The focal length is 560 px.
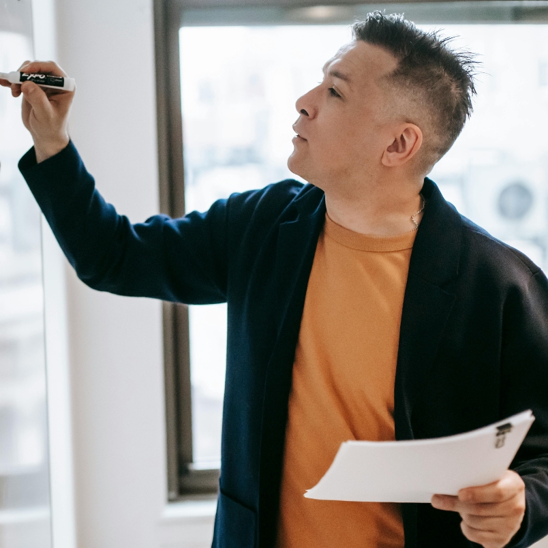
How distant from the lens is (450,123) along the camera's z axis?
1105mm

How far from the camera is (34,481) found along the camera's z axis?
1069 mm

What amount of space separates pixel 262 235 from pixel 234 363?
9.9 inches

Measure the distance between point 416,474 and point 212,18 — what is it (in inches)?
58.6

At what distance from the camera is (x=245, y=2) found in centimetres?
168

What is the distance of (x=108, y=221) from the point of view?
39.9 inches

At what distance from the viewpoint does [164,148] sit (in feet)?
5.49

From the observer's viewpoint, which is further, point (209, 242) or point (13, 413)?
point (209, 242)

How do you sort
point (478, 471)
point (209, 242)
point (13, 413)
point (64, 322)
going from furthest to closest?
point (64, 322) → point (209, 242) → point (13, 413) → point (478, 471)

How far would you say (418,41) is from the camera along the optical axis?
1056 mm

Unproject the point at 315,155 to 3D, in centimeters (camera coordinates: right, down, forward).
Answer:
(8, -22, 103)

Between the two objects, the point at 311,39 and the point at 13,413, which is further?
the point at 311,39

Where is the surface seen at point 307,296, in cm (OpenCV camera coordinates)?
(6, 4, 102)

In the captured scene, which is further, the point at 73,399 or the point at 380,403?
the point at 73,399

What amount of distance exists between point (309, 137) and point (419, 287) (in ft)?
1.13

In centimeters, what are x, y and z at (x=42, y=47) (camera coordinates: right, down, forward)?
(-54, -53, 132)

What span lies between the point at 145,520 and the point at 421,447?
1301 millimetres

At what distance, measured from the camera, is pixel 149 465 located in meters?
1.67

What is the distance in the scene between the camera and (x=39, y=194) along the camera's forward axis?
93 cm

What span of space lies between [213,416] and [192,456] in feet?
0.47

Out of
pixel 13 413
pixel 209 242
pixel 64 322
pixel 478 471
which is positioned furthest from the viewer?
pixel 64 322

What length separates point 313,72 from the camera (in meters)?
1.74

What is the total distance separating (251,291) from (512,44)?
1305 millimetres
